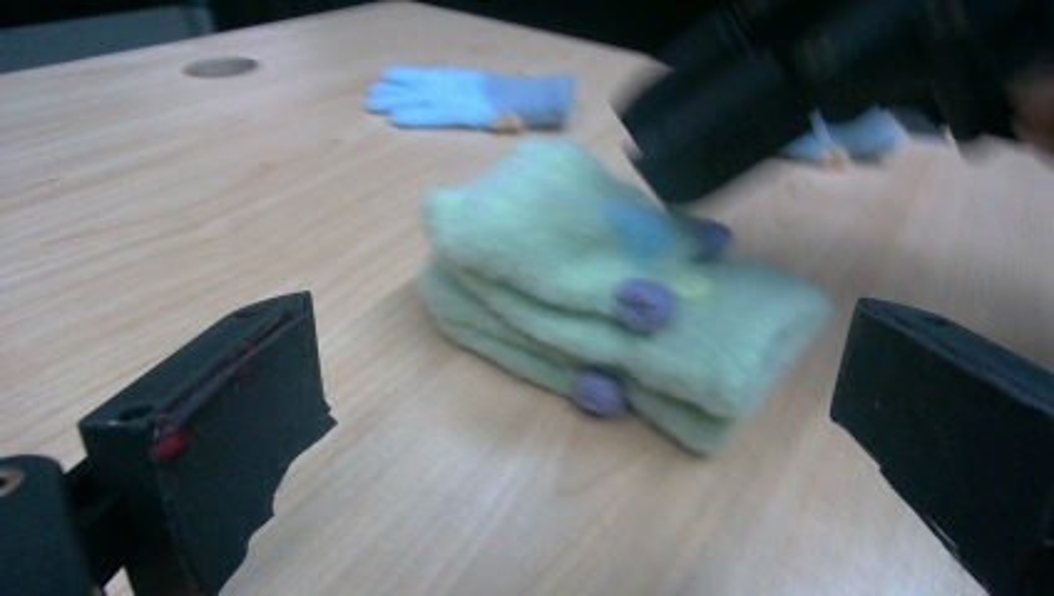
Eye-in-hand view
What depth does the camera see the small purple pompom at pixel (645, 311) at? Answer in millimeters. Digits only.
144
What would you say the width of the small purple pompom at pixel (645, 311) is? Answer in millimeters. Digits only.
15
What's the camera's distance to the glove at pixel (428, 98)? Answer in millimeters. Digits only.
334
